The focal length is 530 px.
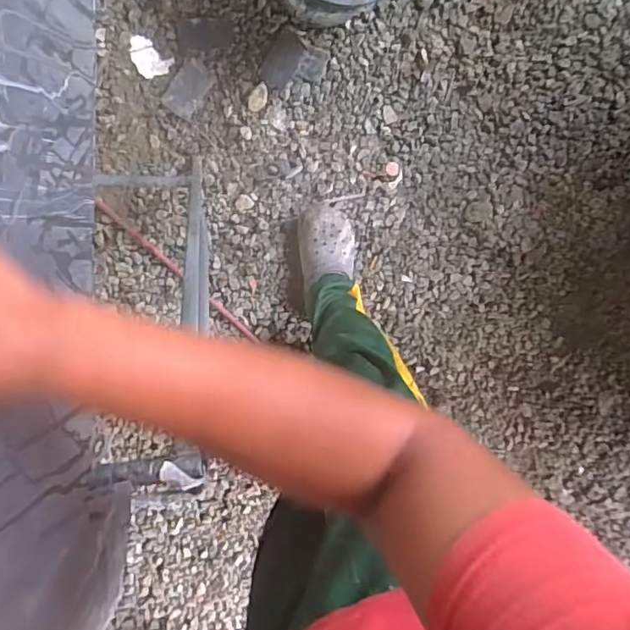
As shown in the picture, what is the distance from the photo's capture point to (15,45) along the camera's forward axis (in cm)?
32.5

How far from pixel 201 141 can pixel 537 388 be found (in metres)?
0.976

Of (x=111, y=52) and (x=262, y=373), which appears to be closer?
(x=262, y=373)

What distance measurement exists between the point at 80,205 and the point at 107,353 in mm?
176

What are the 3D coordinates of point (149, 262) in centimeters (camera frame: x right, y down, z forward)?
(-36.3, -12.3, 113.5)

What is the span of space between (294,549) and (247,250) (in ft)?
1.994

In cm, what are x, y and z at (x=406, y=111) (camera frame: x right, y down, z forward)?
(19.9, -45.3, 110.7)

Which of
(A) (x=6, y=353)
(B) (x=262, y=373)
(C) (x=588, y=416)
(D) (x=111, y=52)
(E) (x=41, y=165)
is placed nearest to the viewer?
(A) (x=6, y=353)

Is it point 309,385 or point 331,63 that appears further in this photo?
point 331,63

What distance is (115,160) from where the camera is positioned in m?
1.066

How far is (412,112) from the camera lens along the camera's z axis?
1.110 metres

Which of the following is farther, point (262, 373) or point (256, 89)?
point (256, 89)

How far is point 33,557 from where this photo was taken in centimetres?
44.5

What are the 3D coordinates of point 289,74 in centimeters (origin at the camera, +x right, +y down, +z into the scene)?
(-5.7, -51.6, 105.3)

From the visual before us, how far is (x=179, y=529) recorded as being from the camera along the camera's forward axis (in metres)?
1.323

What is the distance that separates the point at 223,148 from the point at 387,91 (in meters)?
0.377

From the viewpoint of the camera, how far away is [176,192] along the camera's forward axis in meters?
1.099

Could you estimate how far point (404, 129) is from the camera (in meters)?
1.120

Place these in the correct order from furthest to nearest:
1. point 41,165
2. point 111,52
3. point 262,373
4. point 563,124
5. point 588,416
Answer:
point 588,416, point 563,124, point 111,52, point 41,165, point 262,373

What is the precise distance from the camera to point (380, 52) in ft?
3.494

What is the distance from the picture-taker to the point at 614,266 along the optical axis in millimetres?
1245

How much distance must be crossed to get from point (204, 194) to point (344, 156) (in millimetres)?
315

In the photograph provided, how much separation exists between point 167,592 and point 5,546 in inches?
42.13
